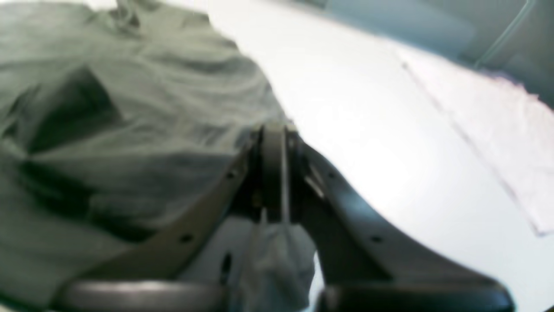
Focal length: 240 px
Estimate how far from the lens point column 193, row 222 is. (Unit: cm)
Close to 6.2 cm.
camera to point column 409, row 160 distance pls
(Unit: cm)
About 34.2 cm.
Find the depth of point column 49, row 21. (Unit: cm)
28.0 cm or so.
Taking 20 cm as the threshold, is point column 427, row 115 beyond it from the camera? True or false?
True
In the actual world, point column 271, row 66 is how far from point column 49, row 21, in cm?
About 28.6 cm apart.
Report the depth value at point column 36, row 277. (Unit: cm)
Roughly 13.7 cm from the viewpoint.
